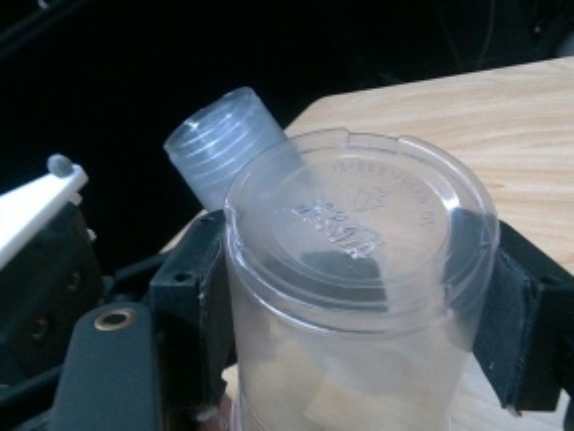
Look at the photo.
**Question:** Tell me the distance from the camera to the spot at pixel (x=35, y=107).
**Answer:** Seen from the camera, the spot at pixel (x=35, y=107) lies at a depth of 1049 mm.

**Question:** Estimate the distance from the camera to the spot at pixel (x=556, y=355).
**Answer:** The depth of the spot at pixel (x=556, y=355) is 72 mm.

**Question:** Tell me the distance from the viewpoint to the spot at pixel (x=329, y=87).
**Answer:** The spot at pixel (x=329, y=87) appears at a camera distance of 1603 mm.

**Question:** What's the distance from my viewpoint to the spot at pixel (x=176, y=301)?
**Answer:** Measured from the camera, the spot at pixel (x=176, y=301) is 72 mm away.

